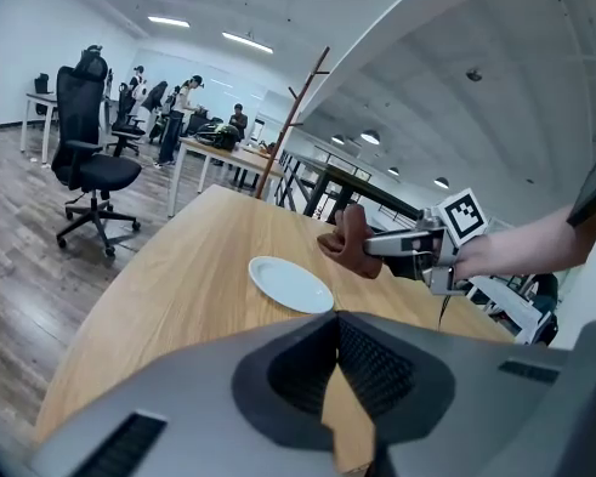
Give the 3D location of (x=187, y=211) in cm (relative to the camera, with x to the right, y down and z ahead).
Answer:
(-28.7, -6.3, 45.0)

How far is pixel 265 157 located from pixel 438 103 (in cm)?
394.4

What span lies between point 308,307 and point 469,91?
174.64 inches

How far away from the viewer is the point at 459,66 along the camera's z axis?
147.5 cm

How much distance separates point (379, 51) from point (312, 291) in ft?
6.270

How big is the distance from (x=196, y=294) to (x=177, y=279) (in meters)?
0.039

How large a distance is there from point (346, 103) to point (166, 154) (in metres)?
4.825

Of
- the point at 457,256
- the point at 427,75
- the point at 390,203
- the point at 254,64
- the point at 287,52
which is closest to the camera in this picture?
the point at 457,256

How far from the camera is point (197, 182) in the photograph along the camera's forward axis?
291.6 centimetres

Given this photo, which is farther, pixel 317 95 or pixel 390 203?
pixel 317 95

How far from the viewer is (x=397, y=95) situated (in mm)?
3108

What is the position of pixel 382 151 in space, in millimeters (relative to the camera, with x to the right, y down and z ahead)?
(3075, -3243, 5791)

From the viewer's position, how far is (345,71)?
62.15 inches

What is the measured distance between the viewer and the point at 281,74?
3756mm

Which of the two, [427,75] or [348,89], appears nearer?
[427,75]

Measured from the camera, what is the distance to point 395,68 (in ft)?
7.875

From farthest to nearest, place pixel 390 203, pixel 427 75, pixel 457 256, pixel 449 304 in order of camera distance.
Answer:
1. pixel 427 75
2. pixel 390 203
3. pixel 449 304
4. pixel 457 256

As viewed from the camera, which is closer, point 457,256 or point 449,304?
point 457,256

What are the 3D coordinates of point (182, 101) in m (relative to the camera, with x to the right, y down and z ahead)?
(-2.426, -2.608, 2.862)

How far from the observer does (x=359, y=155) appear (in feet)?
17.775

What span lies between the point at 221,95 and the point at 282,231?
5.699 m

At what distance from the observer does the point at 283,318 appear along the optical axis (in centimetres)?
28.7

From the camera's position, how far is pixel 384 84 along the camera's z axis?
9.807ft
